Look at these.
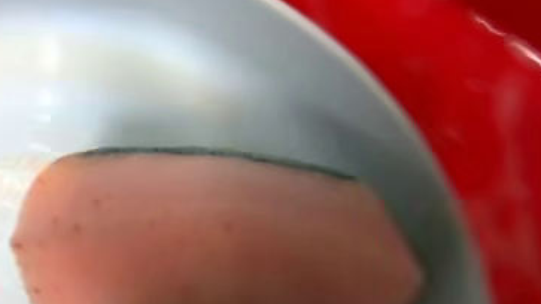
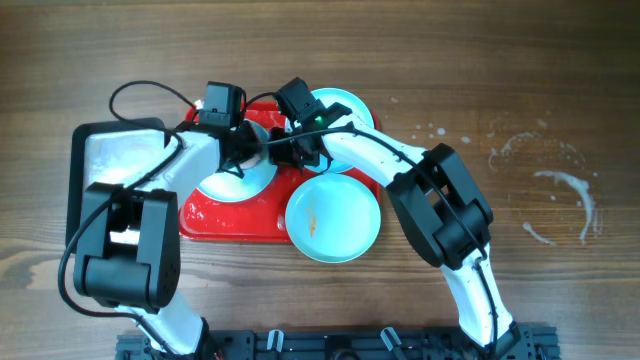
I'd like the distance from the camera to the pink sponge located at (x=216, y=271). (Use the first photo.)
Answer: 7.6 centimetres
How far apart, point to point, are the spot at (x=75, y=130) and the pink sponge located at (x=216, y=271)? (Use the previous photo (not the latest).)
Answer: 3.8 centimetres
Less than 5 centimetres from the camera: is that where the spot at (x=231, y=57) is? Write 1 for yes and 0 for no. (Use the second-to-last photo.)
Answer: 0
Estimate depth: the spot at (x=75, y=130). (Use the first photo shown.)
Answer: 8.7 centimetres
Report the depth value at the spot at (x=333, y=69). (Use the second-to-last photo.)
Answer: 10.3 centimetres
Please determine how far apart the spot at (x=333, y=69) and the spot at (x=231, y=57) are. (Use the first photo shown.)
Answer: 2.2 centimetres
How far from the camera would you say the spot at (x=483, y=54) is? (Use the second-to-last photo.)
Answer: 12.2 centimetres
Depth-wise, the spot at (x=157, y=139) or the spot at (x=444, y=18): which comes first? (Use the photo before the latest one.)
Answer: The spot at (x=157, y=139)
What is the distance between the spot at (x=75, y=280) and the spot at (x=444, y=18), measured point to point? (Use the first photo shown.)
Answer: 9.7 centimetres
